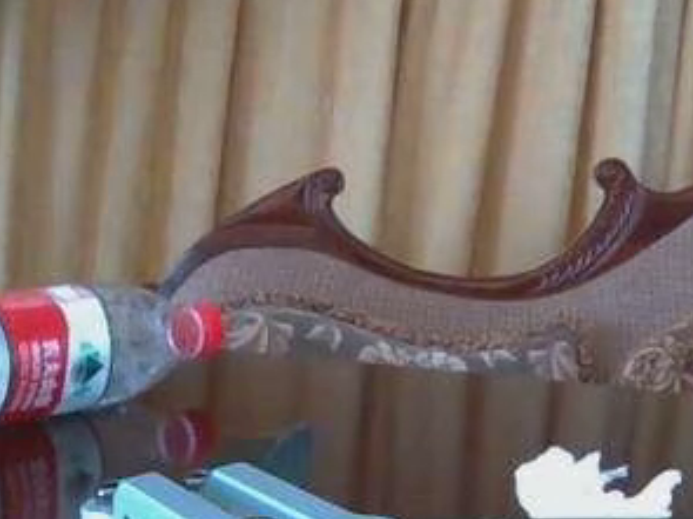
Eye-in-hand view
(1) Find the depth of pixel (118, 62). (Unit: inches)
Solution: 92.3 in
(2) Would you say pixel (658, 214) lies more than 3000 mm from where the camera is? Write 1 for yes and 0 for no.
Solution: 0
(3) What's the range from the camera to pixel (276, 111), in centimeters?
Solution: 235.1 cm
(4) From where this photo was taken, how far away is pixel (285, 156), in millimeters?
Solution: 2365 mm
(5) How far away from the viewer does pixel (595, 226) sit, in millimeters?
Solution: 1785 mm
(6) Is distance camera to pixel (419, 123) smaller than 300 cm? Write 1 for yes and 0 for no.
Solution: 1
